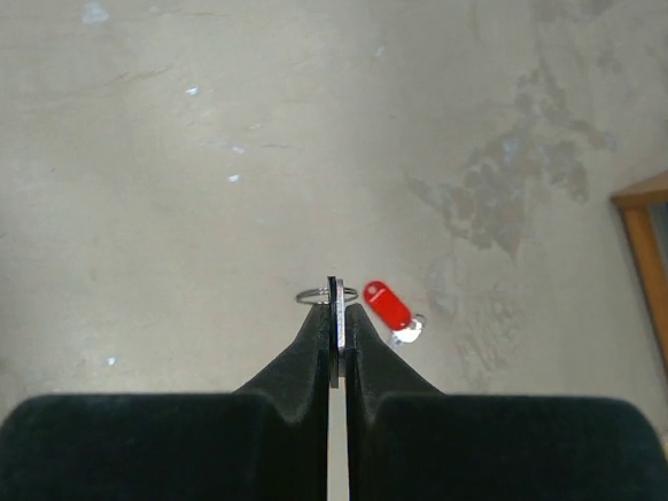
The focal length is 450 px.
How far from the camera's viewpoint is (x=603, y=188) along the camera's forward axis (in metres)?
0.409

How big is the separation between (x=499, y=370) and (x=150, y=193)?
324 millimetres

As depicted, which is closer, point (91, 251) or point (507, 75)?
point (91, 251)

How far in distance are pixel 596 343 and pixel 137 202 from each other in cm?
41.5

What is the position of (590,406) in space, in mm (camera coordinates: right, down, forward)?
(19, 12, 33)

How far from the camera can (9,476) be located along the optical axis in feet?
0.100

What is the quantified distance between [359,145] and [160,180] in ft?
0.514

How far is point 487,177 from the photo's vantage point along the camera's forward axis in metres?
0.388

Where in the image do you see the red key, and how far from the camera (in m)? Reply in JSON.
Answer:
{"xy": [390, 307], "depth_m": 0.370}

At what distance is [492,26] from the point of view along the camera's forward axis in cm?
38.7

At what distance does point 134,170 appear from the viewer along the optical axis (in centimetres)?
33.6

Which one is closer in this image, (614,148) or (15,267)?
(15,267)

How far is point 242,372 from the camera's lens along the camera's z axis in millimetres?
351

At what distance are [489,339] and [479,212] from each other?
0.112 meters

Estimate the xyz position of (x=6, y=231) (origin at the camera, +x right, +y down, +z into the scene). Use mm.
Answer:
(-233, -14, 320)

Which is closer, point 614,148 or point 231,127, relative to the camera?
point 231,127

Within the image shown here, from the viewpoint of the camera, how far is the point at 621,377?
1.360 feet

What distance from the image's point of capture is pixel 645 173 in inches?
16.41
